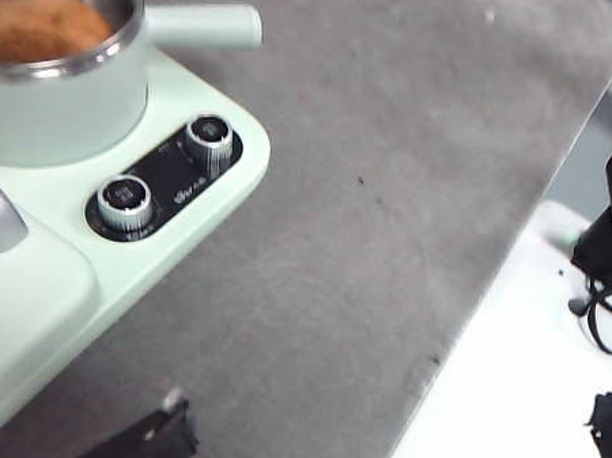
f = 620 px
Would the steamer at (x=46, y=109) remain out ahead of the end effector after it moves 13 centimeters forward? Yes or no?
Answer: Yes
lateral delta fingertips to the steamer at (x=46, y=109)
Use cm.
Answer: Left by 21.5 centimeters
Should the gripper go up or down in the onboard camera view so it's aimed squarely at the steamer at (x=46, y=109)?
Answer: Up
